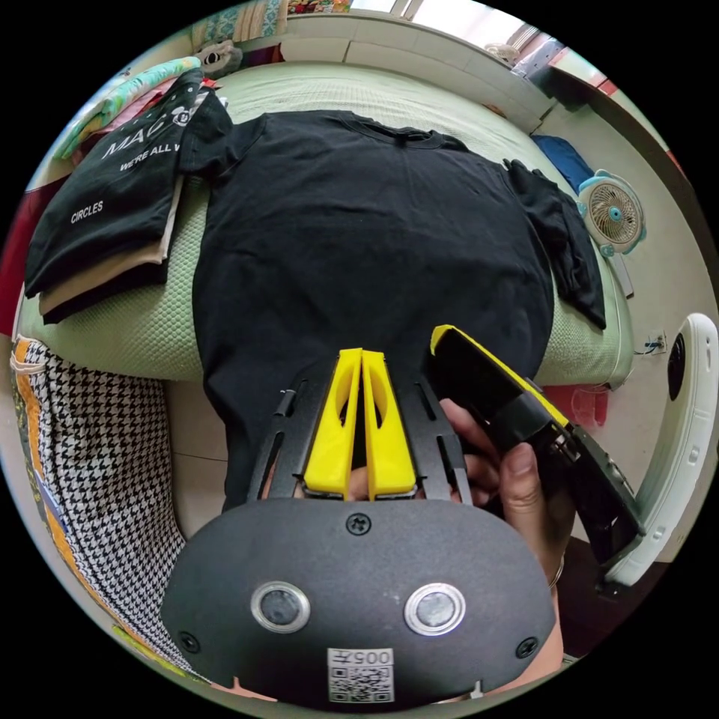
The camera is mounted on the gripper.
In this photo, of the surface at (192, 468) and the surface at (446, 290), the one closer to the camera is the surface at (446, 290).
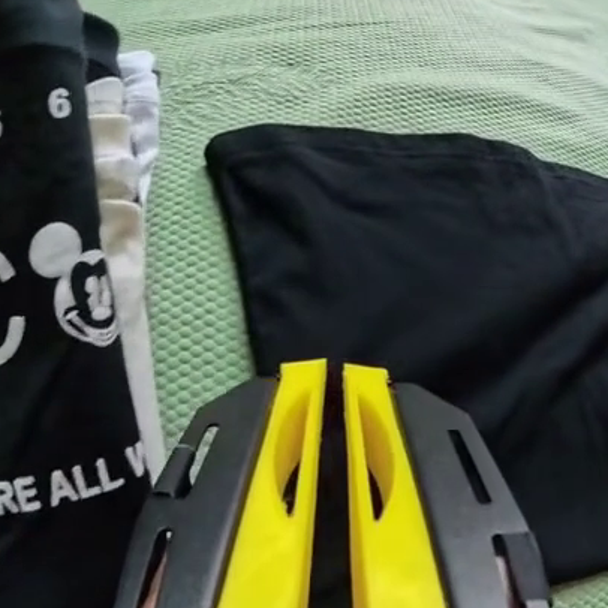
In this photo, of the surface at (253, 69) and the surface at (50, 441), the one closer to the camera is the surface at (50, 441).
